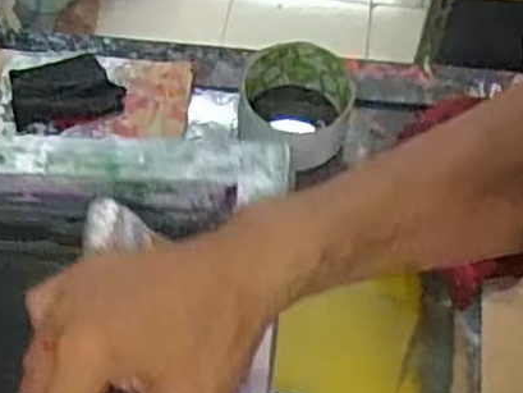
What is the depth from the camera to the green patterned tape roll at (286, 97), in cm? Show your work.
Opposite edges: (297, 41), (297, 174)
True size across the view ~ 9.8 cm
Size in pixels = 174 - 41 = 133 px
Focal length ~ 810 px
Distance from the camera = focal length * true size / size in pixels = 810 * 9.8 / 133 = 59.7 cm
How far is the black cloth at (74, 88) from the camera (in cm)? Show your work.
Opposite edges: (12, 114), (125, 89)
True size across the view ~ 8.9 cm
Size in pixels = sqrt((125 - 12)**2 + (114 - 89)**2) = 116 px
Distance from the camera = focal length * true size / size in pixels = 810 * 8.9 / 116 = 62.1 cm
